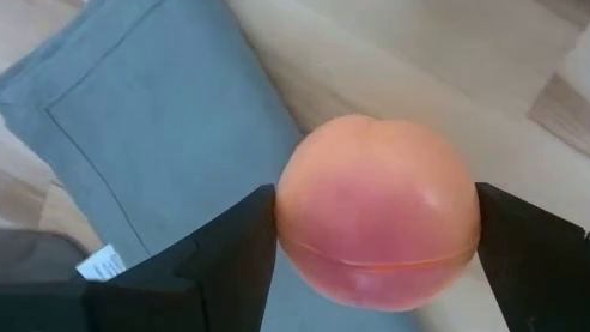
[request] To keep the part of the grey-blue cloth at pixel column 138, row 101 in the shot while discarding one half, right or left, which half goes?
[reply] right
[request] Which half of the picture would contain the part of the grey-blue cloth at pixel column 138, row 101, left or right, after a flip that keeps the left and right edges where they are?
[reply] left
